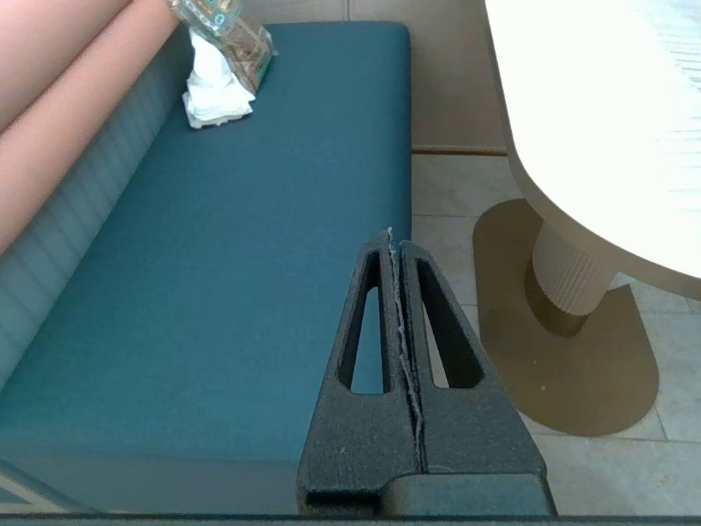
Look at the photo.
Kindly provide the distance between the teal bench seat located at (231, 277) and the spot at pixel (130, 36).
Measured point to point, the teal bench seat located at (231, 277) and the spot at pixel (130, 36) are 46cm apart.

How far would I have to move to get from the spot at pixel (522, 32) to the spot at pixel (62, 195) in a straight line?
In the real scene, the spot at pixel (522, 32) and the spot at pixel (62, 195) are separated by 70cm, point to point.

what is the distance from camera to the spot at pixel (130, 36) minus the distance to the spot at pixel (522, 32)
The spot at pixel (130, 36) sits deeper in the scene than the spot at pixel (522, 32), by 26cm.

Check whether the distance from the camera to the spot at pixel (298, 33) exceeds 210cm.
no

